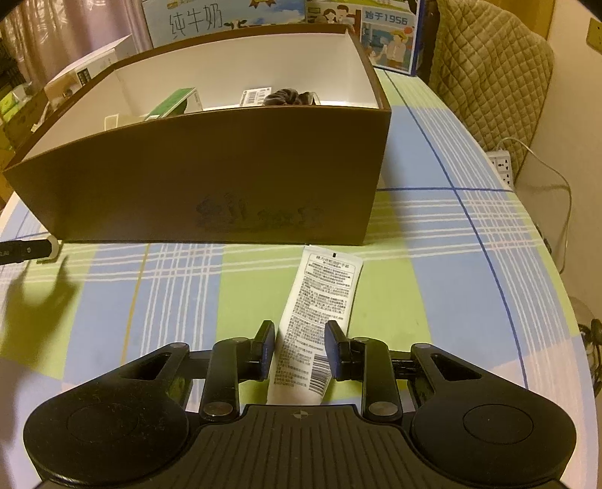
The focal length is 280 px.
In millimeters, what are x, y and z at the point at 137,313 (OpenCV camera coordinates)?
(-131, 42, 196)

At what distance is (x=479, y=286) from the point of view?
193mm

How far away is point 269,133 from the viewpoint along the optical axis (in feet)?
0.446

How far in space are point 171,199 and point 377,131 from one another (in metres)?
0.144

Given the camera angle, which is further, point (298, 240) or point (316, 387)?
point (298, 240)

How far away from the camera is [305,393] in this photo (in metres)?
0.131

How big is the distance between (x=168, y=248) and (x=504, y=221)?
12.69 inches

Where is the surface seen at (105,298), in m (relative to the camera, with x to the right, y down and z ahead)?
(-0.171, 0.033, 0.203)

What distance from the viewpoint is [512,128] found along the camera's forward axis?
21.80 inches

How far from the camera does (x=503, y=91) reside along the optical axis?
47.6 centimetres

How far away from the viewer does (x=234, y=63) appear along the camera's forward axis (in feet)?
0.974

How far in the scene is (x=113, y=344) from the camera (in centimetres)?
18.1

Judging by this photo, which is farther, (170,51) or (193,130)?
(170,51)

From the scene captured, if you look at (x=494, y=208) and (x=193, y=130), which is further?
(x=494, y=208)

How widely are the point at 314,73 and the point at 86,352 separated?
1.307ft

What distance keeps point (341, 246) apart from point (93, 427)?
20.1 centimetres

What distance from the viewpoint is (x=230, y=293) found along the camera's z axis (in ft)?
0.666
